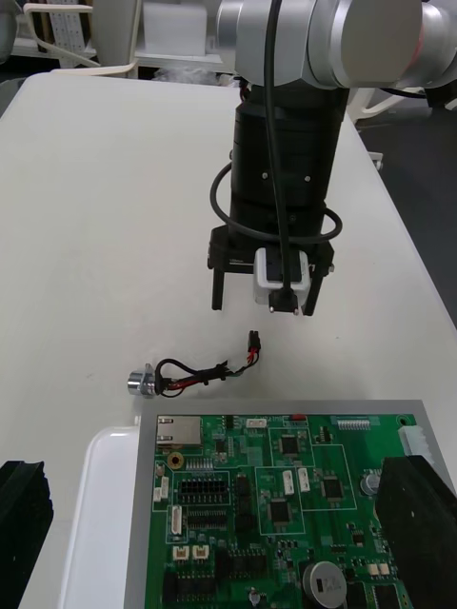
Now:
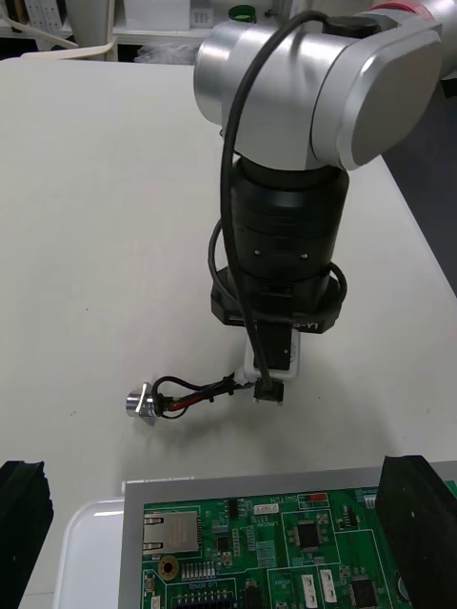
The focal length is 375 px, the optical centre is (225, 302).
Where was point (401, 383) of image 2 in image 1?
[385, 367]
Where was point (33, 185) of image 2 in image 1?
[60, 182]
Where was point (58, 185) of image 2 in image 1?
[82, 183]
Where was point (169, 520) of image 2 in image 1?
[178, 421]
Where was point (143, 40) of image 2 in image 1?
[161, 63]
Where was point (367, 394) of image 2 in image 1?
[353, 375]
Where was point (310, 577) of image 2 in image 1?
[290, 473]
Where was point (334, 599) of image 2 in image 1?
[308, 489]
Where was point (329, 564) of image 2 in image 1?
[306, 466]
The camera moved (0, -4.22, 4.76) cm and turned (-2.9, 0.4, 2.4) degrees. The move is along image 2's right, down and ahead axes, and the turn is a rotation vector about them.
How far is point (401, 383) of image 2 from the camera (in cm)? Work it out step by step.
In image 1: (385, 367)
Lens distortion: small
Corrected for the turn = (385, 367) rotated by (2.9, -0.4, -2.4) degrees = (383, 341)
Parallax in y = 341 - 383 = -42 px
Pixels from centre = 341 - 302 = 39 px
Depth = (focal length × move down - pixels from centre × move ahead) / parallax = (375 × (-4.22) - 39 × 4.76) / (-42) = (-1582.5 - 185.64) / (-42) = -1768.14 / (-42) = 42.1 cm
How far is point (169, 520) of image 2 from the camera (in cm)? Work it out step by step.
In image 1: (178, 421)
Lens distortion: small
Corrected for the turn = (178, 421) rotated by (2.9, -0.4, -2.4) degrees = (181, 402)
Parallax in y = 402 - 520 = -118 px
Pixels from centre = 402 - 302 = 100 px
Depth = (focal length × move down - pixels from centre × move ahead) / parallax = (375 × (-4.22) - 100 × 4.76) / (-118) = (-1582.5 - 476) / (-118) = -2058.5 / (-118) = 17.4 cm
